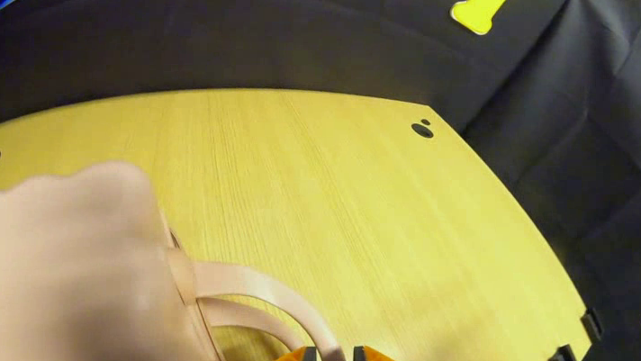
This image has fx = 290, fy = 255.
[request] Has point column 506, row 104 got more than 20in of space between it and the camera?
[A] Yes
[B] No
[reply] [A]
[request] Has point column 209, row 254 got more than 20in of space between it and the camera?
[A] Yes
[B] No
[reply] [B]
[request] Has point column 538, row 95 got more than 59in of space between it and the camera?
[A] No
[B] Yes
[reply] [A]
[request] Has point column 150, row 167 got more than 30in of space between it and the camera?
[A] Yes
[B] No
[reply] [B]
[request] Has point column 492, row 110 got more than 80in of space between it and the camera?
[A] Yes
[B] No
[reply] [B]
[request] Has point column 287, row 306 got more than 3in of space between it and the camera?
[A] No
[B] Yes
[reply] [B]
